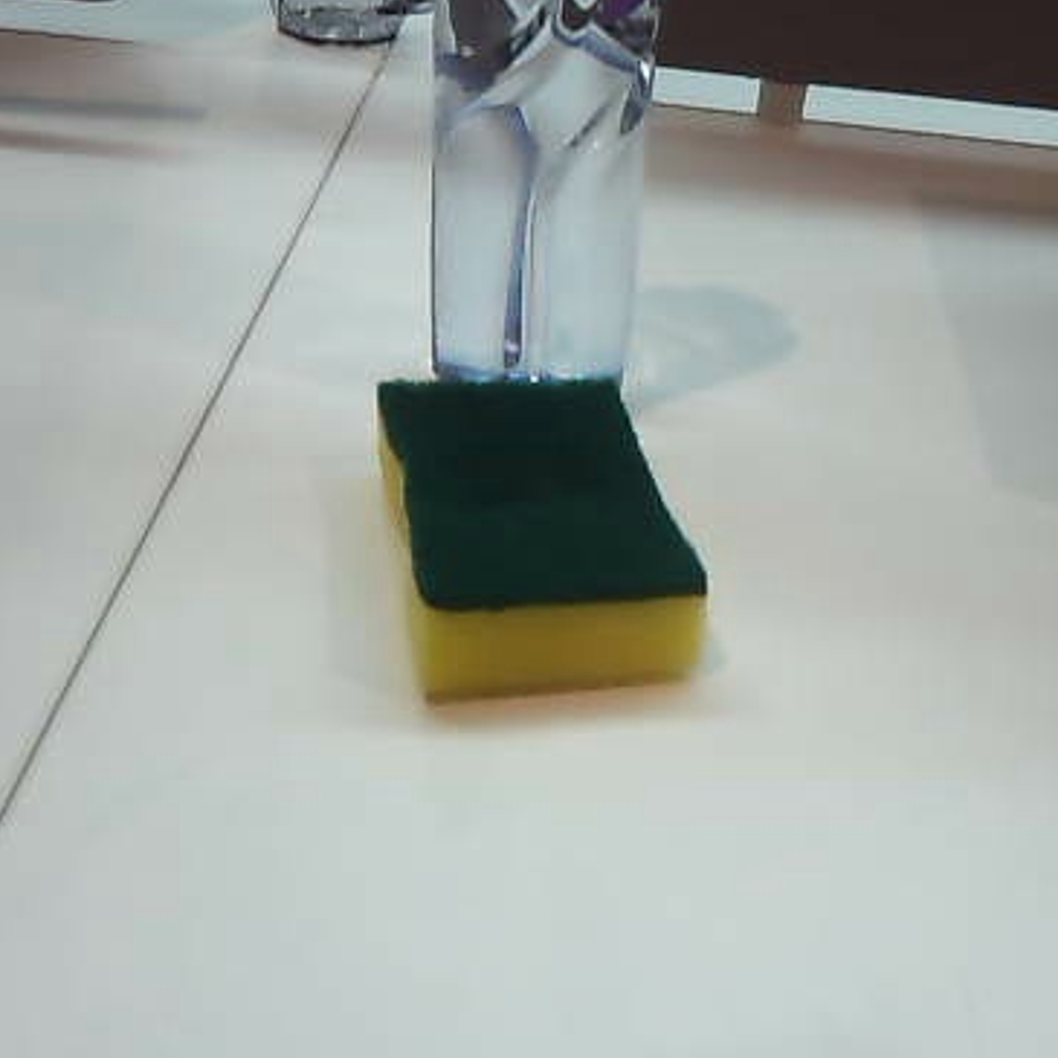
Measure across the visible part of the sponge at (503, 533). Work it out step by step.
Actual size ≈ 6.6 cm
Edge pixels: (411, 541), (671, 520)
Apparent size = √((671 - 411)² + (541 - 520)²) = 261 px
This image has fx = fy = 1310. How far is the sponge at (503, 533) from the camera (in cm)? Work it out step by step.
Distance from the camera = focal length · actual size / apparent size = 1310 · 6.6 / 261 = 33.1 cm
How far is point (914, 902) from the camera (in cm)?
28.4
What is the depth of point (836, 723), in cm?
32.6
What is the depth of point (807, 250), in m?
0.55
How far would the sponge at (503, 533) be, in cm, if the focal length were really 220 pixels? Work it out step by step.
Distance from the camera = focal length · actual size / apparent size = 220 · 6.6 / 261 = 5.6 cm
